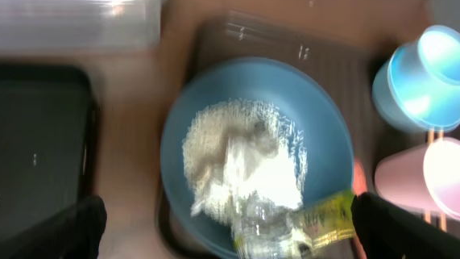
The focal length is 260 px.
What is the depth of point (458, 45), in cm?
31.7
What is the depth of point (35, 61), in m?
0.29
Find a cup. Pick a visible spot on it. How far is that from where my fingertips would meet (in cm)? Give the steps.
Where the fingertips would meet: pixel (227, 206), depth ≈ 9.5 cm
Cup: pixel (431, 177), depth ≈ 26.1 cm
Forward = object depth - fingertip depth = 26.1 - 9.5 = 16.6 cm
Right of the fingertips ≈ 20.4 cm
Down from the fingertips ≈ 3.0 cm
Distance = √(forward² + right² + down²) = √(16.6² + 20.4² + 3.0²) = 26.5 cm
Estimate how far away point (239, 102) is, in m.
0.33
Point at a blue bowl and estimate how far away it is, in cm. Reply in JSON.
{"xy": [252, 77], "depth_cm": 33.0}
